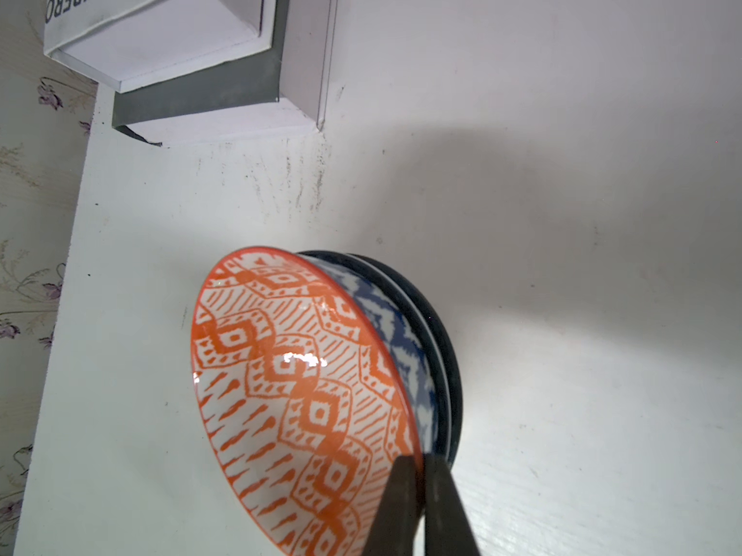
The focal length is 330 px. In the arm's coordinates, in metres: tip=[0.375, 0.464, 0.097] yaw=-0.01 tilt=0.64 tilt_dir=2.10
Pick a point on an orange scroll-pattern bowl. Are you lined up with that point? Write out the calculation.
Orange scroll-pattern bowl: pixel (306, 415)
Going straight down, the gripper lands at: (473, 400)
Error right in the picture ≈ -0.071 m
Error up in the picture ≈ -0.002 m
Picture right, in the arm's axes = (cos(yaw), sin(yaw)) = (cos(-0.01), sin(-0.01)) = (1.000, -0.010)
Picture up, in the arm's axes = (-sin(yaw), cos(yaw)) = (0.010, 1.000)
Move = error right × picture right + error up × picture up = -0.071 × (1.000, -0.010) + (-0.002) × (0.010, 1.000) = (-0.071, -0.001) m
Goal = tip + move = (0.375, 0.464) + (-0.071, -0.001) = (0.304, 0.463) m
Distance to move = √((-0.071)² + (-0.001)²) = 0.071 m
Lined up (within 0.02 m)? 0.071 ≥ 0.02, so no
